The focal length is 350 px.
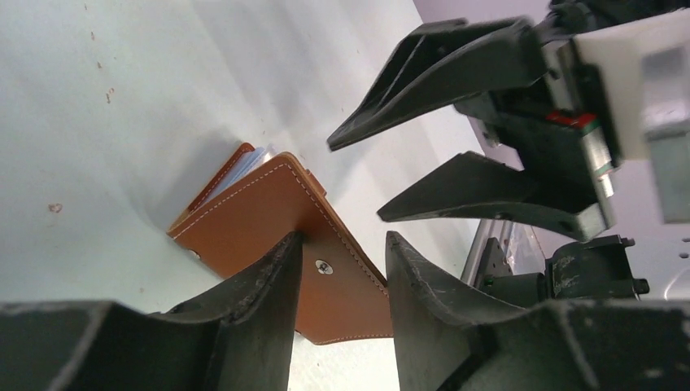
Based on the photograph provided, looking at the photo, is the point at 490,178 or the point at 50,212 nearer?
the point at 50,212

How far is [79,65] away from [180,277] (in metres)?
0.11

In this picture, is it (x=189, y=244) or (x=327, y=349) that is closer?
(x=189, y=244)

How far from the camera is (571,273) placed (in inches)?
13.21

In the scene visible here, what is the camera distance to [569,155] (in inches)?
6.09

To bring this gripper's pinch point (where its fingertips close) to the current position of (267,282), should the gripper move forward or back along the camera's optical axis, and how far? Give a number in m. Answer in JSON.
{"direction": "back", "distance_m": 0.060}

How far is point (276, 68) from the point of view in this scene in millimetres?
254

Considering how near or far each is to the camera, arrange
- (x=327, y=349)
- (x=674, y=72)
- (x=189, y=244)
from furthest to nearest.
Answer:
(x=327, y=349), (x=189, y=244), (x=674, y=72)

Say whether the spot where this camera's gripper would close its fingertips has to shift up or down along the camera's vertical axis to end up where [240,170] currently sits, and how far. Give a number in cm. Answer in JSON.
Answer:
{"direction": "up", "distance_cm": 3.1}

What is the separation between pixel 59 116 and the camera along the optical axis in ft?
0.48

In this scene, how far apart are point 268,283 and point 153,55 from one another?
0.524 ft

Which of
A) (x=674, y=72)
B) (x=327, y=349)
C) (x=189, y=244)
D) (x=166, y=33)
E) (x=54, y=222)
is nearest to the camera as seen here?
(x=674, y=72)

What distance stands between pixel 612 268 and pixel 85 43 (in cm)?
41.7

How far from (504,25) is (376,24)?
29.7 cm

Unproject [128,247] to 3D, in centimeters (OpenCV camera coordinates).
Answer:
(-9.6, 2.2, 15.2)

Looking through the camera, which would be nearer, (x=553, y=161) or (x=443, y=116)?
(x=553, y=161)

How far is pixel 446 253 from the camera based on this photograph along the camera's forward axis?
1.234ft

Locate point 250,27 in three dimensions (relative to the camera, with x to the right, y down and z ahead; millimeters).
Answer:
(-68, -119, 245)

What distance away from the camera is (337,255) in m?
0.15

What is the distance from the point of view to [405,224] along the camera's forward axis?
0.33m

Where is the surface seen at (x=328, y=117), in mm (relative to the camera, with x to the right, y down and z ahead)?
(-15, -64, 285)

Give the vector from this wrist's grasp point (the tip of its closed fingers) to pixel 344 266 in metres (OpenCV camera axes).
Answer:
(0.001, 0.012, 0.001)

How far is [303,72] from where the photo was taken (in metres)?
0.28

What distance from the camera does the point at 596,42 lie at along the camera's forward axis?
0.414 ft

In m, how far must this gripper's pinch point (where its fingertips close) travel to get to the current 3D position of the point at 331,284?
0.03

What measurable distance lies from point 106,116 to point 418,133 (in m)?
0.31

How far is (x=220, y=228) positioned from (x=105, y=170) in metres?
0.06
